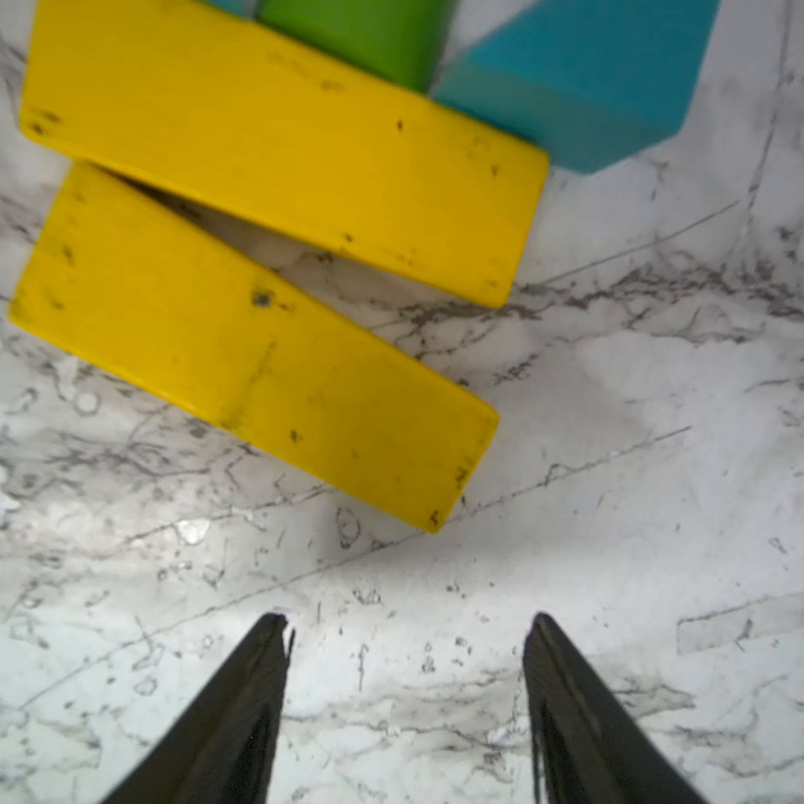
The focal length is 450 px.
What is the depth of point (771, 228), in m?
0.115
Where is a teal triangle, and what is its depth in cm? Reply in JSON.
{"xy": [581, 77], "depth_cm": 7.3}
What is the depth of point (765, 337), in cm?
12.1
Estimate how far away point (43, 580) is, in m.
0.103
